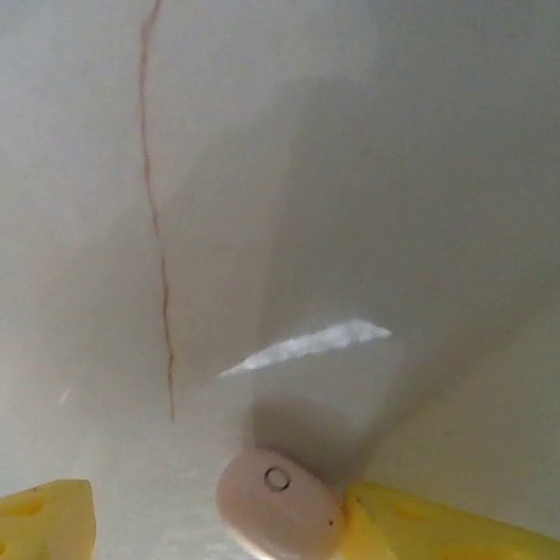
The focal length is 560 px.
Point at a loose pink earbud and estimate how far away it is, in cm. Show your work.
Pixel: (280, 511)
Edge pixels: (222, 472), (336, 551)
Apparent size = √((336 − 222)² + (551 − 472)²) = 139 px
Physical size ≈ 2.1 cm
Distance = focal length × physical size / apparent size = 560 × 2.1 / 139 = 8.5 cm
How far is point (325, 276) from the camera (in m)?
0.074
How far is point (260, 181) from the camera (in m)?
0.070
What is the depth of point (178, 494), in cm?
11.0
